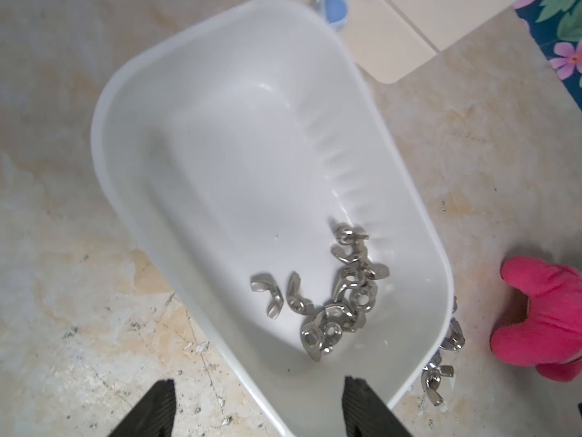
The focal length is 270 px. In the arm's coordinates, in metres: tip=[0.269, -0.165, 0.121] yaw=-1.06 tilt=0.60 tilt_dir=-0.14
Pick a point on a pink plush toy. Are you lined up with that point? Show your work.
Pink plush toy: pixel (573, 300)
Where the gripper would land if lowered straight down: (234, 344)
Gap right in the picture ≈ 0.334 m
Gap up in the picture ≈ -0.009 m (as if seen from straight overhead; perspective puts the point's pixel above the landing spot)
Picture right, in the arm's axes = (cos(yaw), sin(yaw)) = (cos(-1.06), sin(-1.06)) = (0.489, -0.872)
Picture up, in the arm's axes = (-sin(yaw), cos(yaw)) = (0.872, 0.489)
Move = gap right · picture right + gap up · picture up = 0.334 · (0.489, -0.872) + (-0.009) · (0.872, 0.489) = (0.155, -0.296) m
Goal = tip + move = (0.269, -0.165) + (0.155, -0.296) = (0.424, -0.461) m
Distance to move = √(0.155² + (-0.296)²) = 0.334 m
Lined up (within 0.02 m)? 0.334 ≥ 0.02, so no
